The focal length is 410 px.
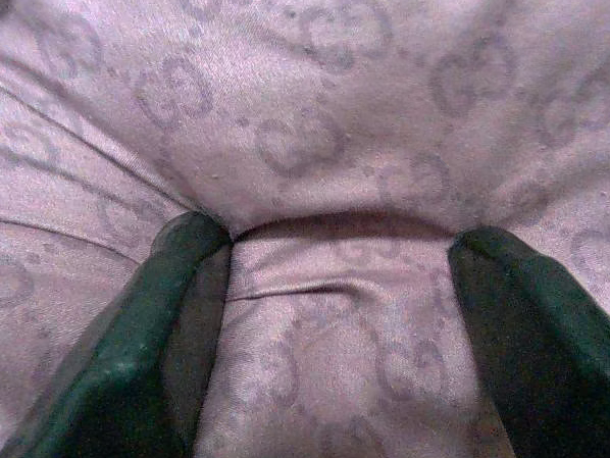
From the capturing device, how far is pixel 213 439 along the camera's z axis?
0.238ft

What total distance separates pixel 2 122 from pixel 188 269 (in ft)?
0.177

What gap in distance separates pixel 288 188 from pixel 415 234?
0.034 m

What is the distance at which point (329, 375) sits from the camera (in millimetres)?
84

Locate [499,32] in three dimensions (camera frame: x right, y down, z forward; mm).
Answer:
(34, -34, 72)

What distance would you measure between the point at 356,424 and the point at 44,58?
94 millimetres

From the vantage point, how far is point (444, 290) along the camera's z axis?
97mm

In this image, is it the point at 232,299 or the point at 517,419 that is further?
the point at 232,299

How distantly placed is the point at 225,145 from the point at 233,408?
49 mm

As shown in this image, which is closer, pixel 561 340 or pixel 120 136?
pixel 561 340

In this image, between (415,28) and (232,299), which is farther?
(232,299)

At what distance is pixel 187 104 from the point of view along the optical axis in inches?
3.13

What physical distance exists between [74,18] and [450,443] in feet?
0.353

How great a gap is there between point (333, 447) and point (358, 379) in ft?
0.043

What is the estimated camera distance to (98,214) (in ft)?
0.295

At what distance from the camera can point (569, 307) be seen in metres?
0.064

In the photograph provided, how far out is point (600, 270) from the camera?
9.7 cm

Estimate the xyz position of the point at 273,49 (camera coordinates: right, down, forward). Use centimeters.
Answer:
(-0.6, -3.2, 7.4)

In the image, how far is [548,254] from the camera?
9.8 cm

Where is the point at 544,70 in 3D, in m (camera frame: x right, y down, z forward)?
(0.044, -0.029, 0.076)

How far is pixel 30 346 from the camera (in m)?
0.074
